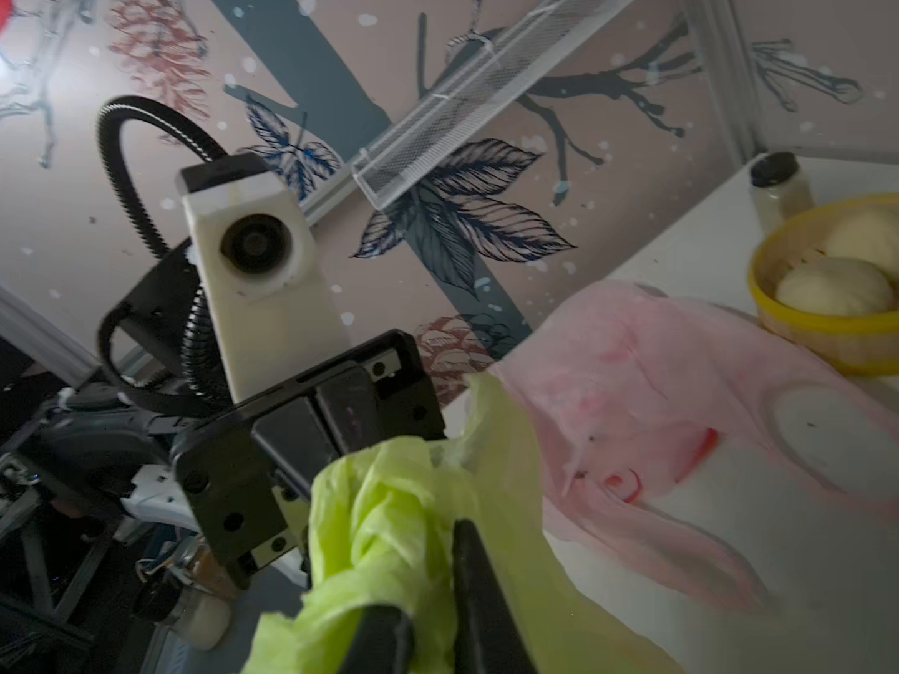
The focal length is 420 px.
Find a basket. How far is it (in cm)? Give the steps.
Location: (883, 350)
Endpoints: (873, 196), (882, 374)
Span in pixels = sqrt((882 - 873)^2 + (374 - 196)^2) = 178 px
Actual span ≈ 16.1 cm
Depth = focal length * actual span / span in pixels = 420 * 16.1 / 178 = 38.0 cm
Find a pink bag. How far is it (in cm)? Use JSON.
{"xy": [637, 376], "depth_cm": 49.7}
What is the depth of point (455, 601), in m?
0.079
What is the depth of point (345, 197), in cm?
62.8
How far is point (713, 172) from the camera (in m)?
0.725
